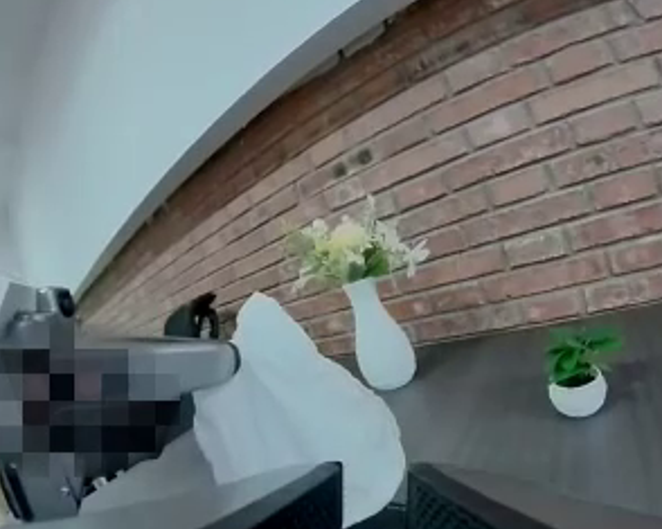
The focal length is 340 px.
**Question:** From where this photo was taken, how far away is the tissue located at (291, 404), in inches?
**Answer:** about 7.7 in

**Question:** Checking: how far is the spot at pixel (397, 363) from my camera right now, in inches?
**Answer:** about 22.1 in

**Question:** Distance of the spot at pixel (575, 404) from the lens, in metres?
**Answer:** about 0.279 m

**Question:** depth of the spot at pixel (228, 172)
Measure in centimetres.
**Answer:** about 100.4 cm

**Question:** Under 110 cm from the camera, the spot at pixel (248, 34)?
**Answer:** yes

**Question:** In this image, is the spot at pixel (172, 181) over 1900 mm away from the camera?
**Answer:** no

